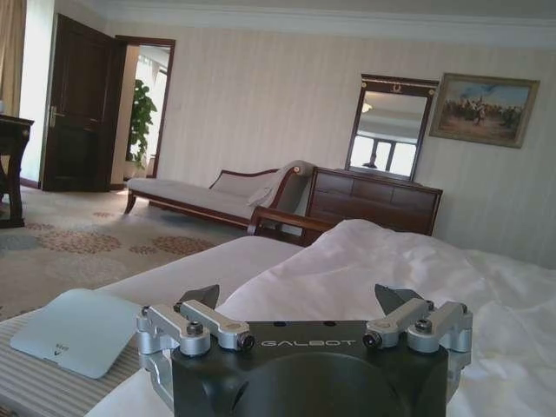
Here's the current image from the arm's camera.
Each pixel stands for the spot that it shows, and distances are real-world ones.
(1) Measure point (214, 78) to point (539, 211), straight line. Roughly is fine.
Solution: 359 centimetres
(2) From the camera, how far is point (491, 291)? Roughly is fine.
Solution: 81 centimetres
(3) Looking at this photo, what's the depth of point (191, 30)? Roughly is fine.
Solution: 399 centimetres
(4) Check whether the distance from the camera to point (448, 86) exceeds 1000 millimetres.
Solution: yes
